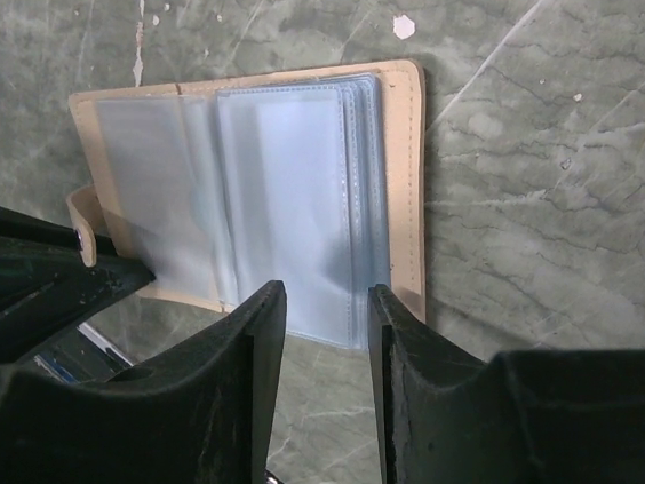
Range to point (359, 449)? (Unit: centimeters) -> 20.2 centimeters from the camera.
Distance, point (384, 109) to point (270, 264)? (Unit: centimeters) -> Roughly 8.0 centimeters.
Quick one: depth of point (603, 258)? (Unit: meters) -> The camera is 0.126 meters from point (603, 258).
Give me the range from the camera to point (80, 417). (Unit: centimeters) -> That's 4.0 centimeters.
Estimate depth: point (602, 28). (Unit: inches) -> Close to 4.3 inches.
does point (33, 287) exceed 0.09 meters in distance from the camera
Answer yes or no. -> yes
